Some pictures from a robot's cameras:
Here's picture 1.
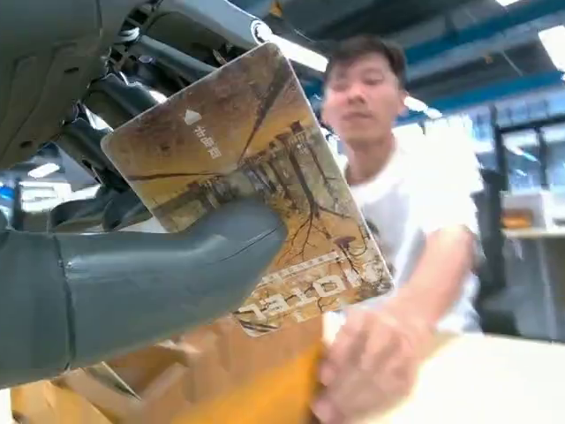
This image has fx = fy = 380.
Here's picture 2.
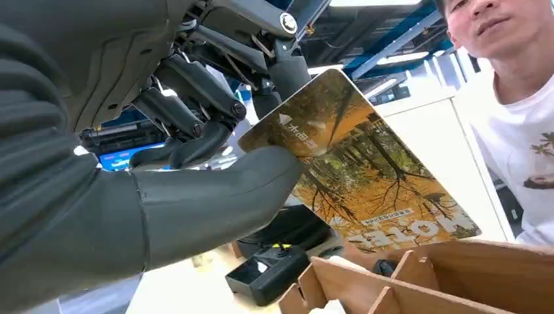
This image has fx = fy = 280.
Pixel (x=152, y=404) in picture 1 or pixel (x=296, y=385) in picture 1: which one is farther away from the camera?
Comparing pixel (x=296, y=385) in picture 1 and pixel (x=152, y=404) in picture 1, the more distant object is pixel (x=296, y=385) in picture 1.
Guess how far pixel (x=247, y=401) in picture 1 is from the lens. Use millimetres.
From where the picture was taken, pixel (x=247, y=401) in picture 1 is about 242 mm away.
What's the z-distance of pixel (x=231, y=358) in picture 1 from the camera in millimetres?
The range from the camera to pixel (x=231, y=358) in picture 1 is 233 mm.
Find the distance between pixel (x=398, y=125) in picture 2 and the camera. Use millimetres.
Pixel (x=398, y=125) in picture 2 appears at a camera distance of 361 mm.
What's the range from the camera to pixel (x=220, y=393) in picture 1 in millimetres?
Along the camera's viewing axis, pixel (x=220, y=393) in picture 1 is 227 mm out.
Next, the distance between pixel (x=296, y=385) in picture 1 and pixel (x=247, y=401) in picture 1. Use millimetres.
From pixel (x=296, y=385) in picture 1 to pixel (x=247, y=401) in picture 1 it is 49 mm.
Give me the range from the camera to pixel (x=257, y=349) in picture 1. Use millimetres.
The distance from the camera to pixel (x=257, y=349) in picture 1 is 250 mm.
